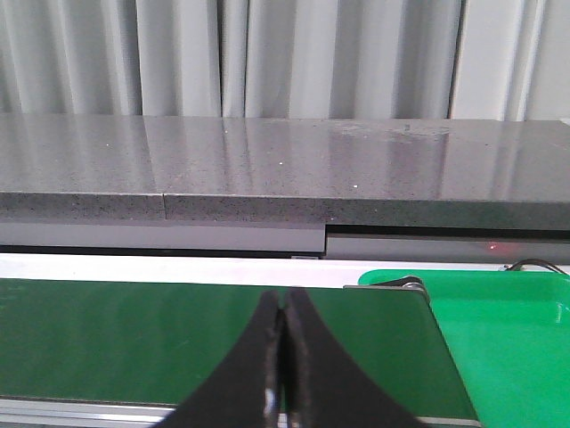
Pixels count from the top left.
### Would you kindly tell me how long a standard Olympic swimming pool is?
A standard Olympic swimming pool is 50 metres long.

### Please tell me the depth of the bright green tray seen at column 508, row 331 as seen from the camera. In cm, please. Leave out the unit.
46.0

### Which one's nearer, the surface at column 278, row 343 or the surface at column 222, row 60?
surface at column 278, row 343

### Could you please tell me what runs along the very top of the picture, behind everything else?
Pale grey vertical panels or folds

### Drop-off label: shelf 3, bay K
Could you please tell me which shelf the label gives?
Shelf 3

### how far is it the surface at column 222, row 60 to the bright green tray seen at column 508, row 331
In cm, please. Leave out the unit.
75.8

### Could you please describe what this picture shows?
A long speckled grey slab runs across the view in front of pale vertical panels, with dark green and bright green surfaces below it.

